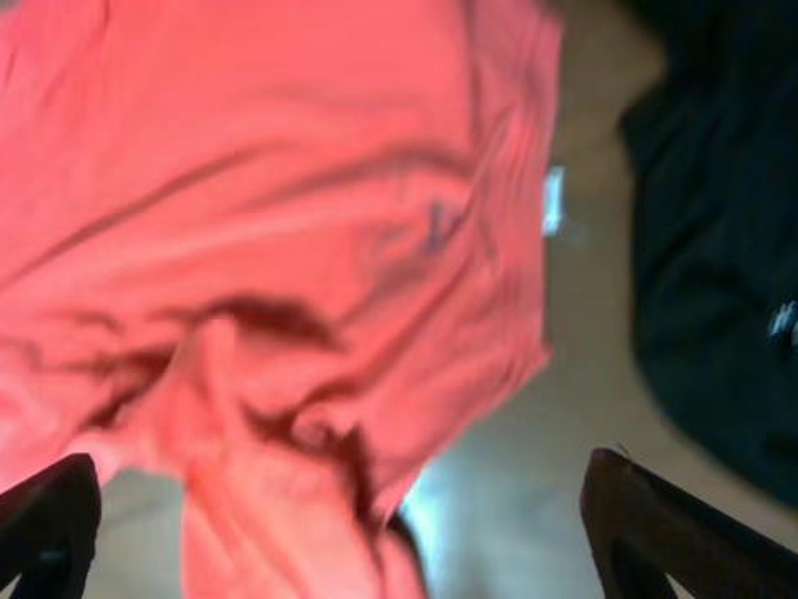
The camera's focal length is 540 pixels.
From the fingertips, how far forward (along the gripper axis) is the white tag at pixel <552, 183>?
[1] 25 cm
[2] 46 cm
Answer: 1
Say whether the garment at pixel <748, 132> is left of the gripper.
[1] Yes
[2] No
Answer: 2
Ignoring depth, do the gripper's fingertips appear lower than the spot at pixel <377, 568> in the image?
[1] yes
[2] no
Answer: 2
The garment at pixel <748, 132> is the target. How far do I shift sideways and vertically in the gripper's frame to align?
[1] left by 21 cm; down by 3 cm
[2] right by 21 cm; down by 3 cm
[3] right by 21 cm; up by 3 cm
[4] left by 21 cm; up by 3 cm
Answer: 3
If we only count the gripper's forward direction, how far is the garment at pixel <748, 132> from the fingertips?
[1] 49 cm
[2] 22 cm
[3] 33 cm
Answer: 2
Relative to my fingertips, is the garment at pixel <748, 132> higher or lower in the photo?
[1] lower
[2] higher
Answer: 2
